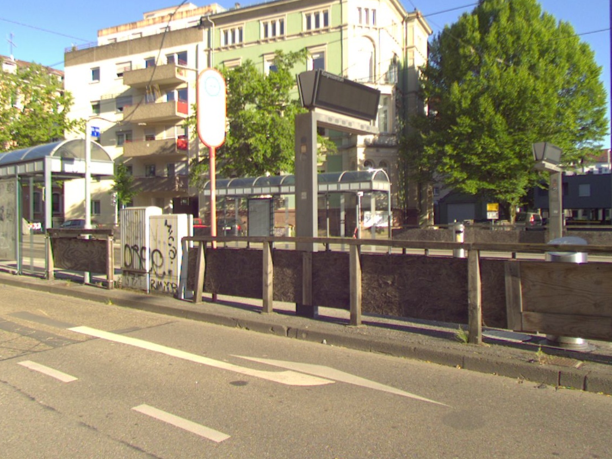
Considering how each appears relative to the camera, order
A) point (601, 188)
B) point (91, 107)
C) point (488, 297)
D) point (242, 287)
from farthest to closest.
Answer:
point (601, 188) → point (91, 107) → point (242, 287) → point (488, 297)

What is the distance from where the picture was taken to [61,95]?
156ft

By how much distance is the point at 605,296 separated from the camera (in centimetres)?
500

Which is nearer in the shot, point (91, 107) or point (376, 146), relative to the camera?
point (376, 146)

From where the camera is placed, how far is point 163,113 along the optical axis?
3976 cm

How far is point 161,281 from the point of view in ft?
29.0

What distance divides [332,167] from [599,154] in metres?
16.2

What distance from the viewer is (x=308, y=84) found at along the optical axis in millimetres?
7193

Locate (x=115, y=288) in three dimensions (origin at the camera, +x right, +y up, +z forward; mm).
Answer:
(-3497, -1055, 9787)

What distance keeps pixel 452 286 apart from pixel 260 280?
109 inches

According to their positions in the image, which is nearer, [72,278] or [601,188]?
[72,278]

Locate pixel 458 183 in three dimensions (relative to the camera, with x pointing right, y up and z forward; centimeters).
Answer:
(946, 284, 3441)

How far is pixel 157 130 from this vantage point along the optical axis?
4190 cm

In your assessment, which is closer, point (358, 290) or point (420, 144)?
point (358, 290)

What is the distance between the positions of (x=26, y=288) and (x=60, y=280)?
794 mm

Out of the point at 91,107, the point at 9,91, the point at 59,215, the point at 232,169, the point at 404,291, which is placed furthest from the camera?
the point at 59,215

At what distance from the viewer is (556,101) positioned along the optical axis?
29214 millimetres

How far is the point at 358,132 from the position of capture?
8258 millimetres

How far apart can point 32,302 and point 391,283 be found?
21.0ft

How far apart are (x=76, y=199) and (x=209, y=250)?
137 ft

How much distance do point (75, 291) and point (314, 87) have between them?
5.66 metres

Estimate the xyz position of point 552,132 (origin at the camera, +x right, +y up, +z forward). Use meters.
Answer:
(13.08, 5.06, 29.74)

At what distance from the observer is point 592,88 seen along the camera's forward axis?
31.7 metres
